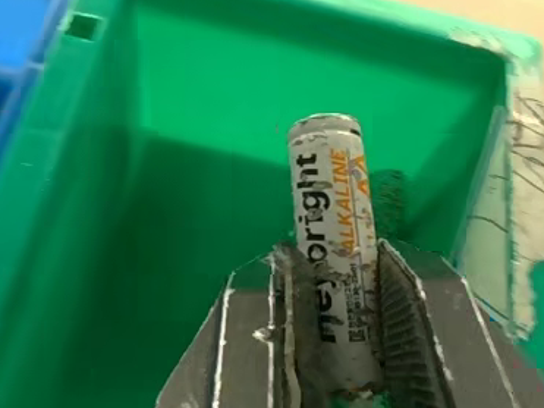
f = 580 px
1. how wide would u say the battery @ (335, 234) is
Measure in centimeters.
I'd put it at 1.1 centimeters.
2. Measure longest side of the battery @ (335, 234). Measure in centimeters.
My estimate is 4.6 centimeters.
